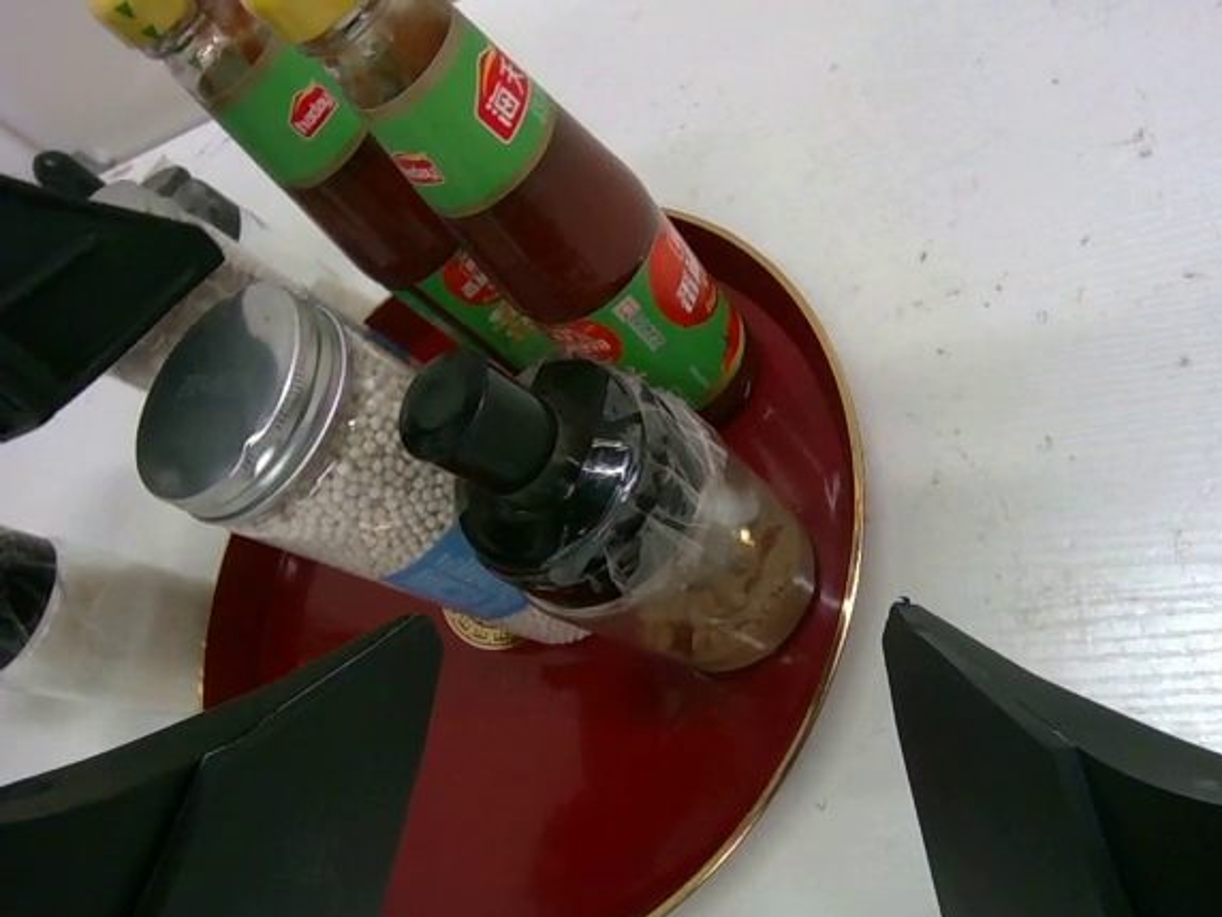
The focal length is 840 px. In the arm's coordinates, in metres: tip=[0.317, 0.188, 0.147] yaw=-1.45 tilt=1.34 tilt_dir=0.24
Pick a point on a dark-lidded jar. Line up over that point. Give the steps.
Dark-lidded jar: pixel (609, 503)
Going straight down, the gripper lands at: (872, 744)
Offset right in the image ≈ -0.021 m
Offset up in the image ≈ 0.036 m
Image right, in the arm's axes = (cos(yaw), sin(yaw)) = (cos(-1.45), sin(-1.45)) = (0.121, -0.993)
Image up, in the arm's axes = (-sin(yaw), cos(yaw)) = (0.993, 0.121)
Move = offset right · image right + offset up · image up = -0.021 · (0.121, -0.993) + 0.036 · (0.993, 0.121) = (0.033, 0.025) m
Goal = tip + move = (0.317, 0.188) + (0.033, 0.025) = (0.350, 0.213) m
Length of the move = √(0.033² + 0.025²) = 0.041 m
Lined up already (within 0.02 m)? 0.041 ≥ 0.02, so no
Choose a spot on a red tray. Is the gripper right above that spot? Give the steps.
Red tray: pixel (594, 774)
Going straight down, the gripper lands at: (872, 744)
Offset right in the image ≈ -0.095 m
Offset up in the image ≈ -0.003 m
Image right, in the arm's axes = (cos(yaw), sin(yaw)) = (cos(-1.45), sin(-1.45)) = (0.121, -0.993)
Image up, in the arm's axes = (-sin(yaw), cos(yaw)) = (0.993, 0.121)
Move = offset right · image right + offset up · image up = -0.095 · (0.121, -0.993) + (-0.003) · (0.993, 0.121) = (-0.014, 0.094) m
Goal = tip + move = (0.317, 0.188) + (-0.014, 0.094) = (0.303, 0.282) m
Length of the move = √((-0.014)² + 0.094²) = 0.095 m
Lined up (within 0.02 m)? 0.095 ≥ 0.02, so no
